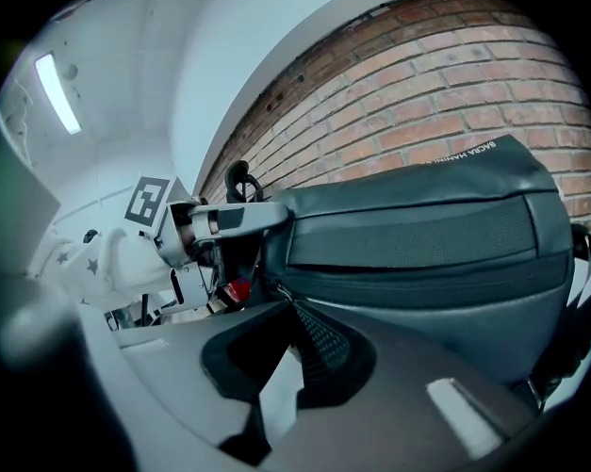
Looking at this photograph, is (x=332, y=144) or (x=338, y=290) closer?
(x=338, y=290)

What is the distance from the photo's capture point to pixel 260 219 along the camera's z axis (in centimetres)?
13.9

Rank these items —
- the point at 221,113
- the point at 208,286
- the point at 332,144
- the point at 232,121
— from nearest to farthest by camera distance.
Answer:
1. the point at 208,286
2. the point at 332,144
3. the point at 221,113
4. the point at 232,121

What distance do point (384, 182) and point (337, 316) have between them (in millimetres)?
110

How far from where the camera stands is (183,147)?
1125 millimetres

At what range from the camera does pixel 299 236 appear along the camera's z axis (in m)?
0.142

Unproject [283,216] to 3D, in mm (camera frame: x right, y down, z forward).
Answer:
(-13, -20, 145)

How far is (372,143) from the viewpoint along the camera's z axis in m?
0.323

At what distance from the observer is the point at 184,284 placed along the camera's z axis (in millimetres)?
129

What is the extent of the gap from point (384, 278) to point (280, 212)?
0.110 m

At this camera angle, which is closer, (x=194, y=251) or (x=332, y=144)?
(x=194, y=251)

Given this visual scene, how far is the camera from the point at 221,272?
163mm

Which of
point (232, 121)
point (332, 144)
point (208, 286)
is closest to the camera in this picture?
point (208, 286)

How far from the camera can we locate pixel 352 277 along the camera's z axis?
10.0 cm

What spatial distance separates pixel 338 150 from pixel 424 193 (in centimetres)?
40.0

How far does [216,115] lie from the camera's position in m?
0.529

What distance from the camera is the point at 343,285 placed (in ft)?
0.337

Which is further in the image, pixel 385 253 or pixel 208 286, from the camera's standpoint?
pixel 208 286

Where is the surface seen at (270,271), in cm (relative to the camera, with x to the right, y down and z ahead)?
(-2.7, 3.9, 15.3)

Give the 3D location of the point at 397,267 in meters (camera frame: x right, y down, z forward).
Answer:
(0.066, 0.021, 0.080)

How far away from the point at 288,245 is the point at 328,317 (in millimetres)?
83

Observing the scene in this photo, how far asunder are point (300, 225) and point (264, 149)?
0.626 m

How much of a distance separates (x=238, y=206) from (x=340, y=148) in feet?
1.330
